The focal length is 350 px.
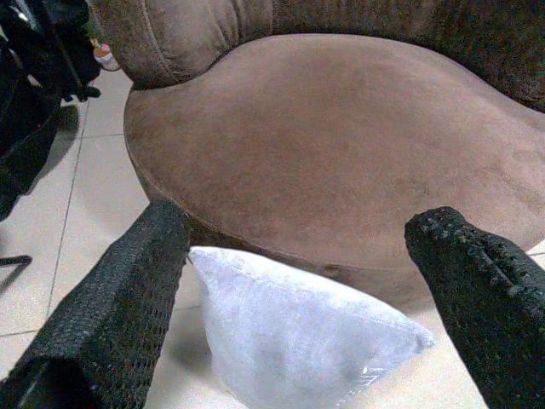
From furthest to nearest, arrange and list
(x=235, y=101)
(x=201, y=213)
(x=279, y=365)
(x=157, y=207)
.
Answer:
1. (x=235, y=101)
2. (x=201, y=213)
3. (x=279, y=365)
4. (x=157, y=207)

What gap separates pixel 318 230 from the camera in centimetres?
44.9

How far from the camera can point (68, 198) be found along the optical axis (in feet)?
3.116

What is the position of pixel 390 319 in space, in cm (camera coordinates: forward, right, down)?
(37.4, 12.7, 12.5)

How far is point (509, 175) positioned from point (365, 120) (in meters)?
0.225

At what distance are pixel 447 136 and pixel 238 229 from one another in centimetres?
35.2

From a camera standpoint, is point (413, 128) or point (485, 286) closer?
point (485, 286)

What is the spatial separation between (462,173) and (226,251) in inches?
13.91

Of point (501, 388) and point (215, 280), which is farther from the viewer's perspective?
point (215, 280)

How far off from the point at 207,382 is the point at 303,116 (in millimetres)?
551

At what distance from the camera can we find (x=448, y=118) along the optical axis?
0.560 meters

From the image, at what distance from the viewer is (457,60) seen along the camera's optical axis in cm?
72.0

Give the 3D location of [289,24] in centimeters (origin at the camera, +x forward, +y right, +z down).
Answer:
(73.2, 3.5, -37.9)

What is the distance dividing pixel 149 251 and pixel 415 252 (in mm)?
74

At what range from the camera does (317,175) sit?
1.548ft

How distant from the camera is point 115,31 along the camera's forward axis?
0.519m

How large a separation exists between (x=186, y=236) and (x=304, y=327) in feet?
1.016

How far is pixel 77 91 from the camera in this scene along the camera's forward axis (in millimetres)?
1154

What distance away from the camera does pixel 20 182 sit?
93.4cm

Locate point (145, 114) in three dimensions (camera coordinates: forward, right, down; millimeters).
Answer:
(577, -212, -148)

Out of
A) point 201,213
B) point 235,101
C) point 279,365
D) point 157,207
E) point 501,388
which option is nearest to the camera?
point 501,388

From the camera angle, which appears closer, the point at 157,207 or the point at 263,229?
the point at 157,207

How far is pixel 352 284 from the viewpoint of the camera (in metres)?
0.486
